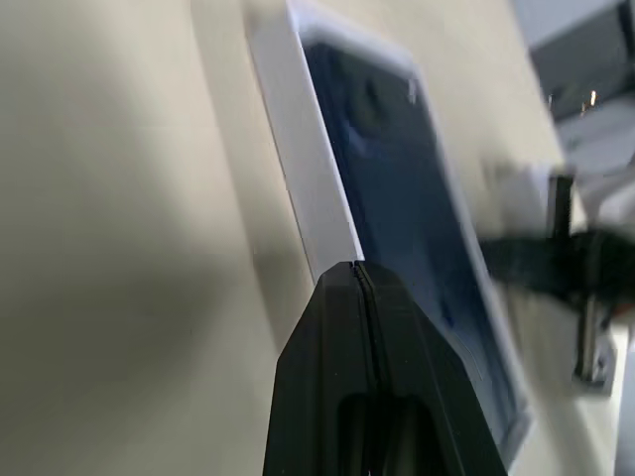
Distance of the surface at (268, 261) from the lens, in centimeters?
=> about 12.1 centimeters
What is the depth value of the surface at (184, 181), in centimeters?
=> about 10.7 centimeters
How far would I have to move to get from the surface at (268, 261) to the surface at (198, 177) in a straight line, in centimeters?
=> about 3.2 centimeters
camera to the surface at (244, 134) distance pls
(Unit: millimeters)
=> about 130 millimeters
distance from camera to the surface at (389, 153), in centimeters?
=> about 15.2 centimeters
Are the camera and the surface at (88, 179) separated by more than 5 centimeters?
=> yes
